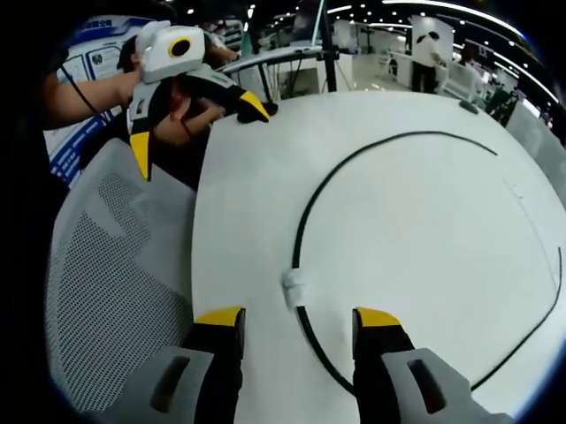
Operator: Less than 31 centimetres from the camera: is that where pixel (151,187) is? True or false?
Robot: True.
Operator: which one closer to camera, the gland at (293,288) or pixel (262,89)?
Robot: The gland at (293,288).
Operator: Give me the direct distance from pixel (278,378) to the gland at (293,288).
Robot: ~8.4 centimetres.
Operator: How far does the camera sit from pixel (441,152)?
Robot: ~24.3 centimetres.
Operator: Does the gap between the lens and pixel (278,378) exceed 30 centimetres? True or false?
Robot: False.
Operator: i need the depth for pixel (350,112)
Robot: ~34.8 centimetres.
